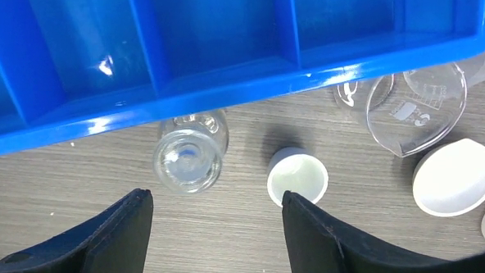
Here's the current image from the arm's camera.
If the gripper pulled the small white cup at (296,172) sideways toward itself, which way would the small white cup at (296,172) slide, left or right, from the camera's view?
left
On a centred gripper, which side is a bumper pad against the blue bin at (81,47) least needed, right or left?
right
